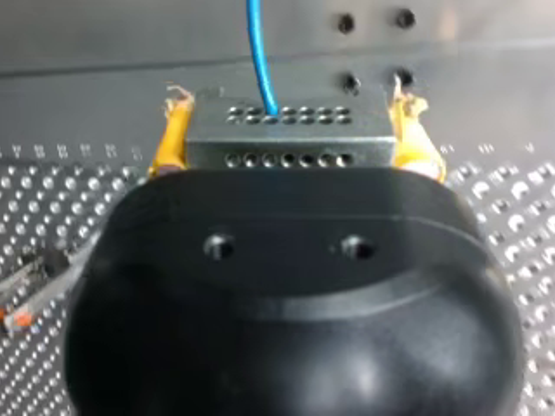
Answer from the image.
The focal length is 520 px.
Along the camera's viewing axis, the grey metal connector near (x=290, y=144) is 10.3 centimetres out.
The surface at (x=228, y=68) has a depth from the camera of 31.2 centimetres.
Behind the surface at (x=382, y=118), at a greater camera distance, sits the surface at (x=458, y=174), by 18.7 centimetres.
The image puts the surface at (x=146, y=80) at a depth of 32.9 centimetres.
